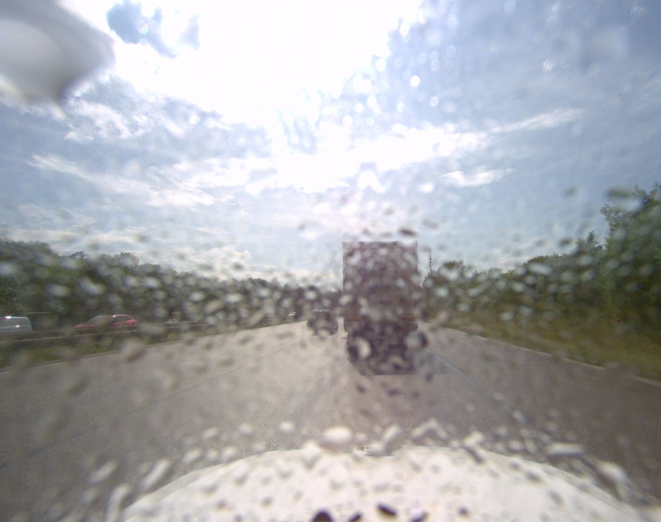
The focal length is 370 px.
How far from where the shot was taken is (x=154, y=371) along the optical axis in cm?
959

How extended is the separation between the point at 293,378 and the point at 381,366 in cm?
250

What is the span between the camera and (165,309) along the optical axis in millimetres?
82349

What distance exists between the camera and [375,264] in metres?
12.4

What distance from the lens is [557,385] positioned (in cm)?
647

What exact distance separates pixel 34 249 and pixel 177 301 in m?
28.0

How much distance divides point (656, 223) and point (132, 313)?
2635 inches

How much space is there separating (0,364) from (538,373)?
14.4 meters

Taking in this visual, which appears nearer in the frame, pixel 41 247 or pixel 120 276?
pixel 120 276

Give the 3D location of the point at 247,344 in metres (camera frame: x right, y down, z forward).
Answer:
(-3.74, 3.86, 17.05)

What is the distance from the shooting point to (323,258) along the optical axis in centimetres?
1238

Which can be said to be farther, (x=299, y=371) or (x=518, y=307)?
(x=518, y=307)

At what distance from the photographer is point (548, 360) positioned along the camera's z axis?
9661 mm

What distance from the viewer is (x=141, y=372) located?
31.5 feet

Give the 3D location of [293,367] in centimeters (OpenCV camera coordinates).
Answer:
(-93, 282, 968)

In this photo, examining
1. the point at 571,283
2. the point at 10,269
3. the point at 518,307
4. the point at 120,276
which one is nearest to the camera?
the point at 571,283

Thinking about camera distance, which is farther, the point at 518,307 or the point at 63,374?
the point at 518,307

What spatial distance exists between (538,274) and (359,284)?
91.2 ft

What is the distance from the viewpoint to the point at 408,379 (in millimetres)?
7462

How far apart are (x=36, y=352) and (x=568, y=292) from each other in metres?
27.5

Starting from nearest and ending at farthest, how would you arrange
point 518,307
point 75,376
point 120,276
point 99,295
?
point 75,376 < point 518,307 < point 99,295 < point 120,276

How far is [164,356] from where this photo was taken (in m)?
12.9

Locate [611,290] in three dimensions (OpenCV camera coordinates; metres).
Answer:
(13.71, 1.34, 16.35)
